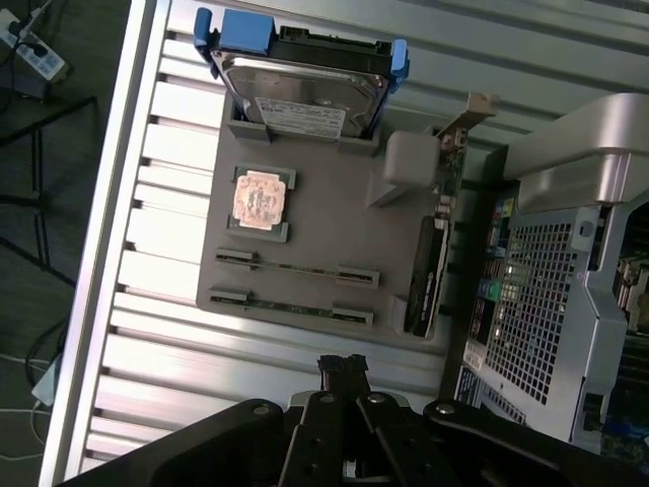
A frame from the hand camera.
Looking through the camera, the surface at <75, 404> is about 0.374 m away.
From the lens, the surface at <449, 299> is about 0.373 m away.
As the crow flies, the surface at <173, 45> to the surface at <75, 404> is 0.350 m.
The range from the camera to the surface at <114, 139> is 0.368 m.
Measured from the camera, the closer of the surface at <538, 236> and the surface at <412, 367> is the surface at <538, 236>.
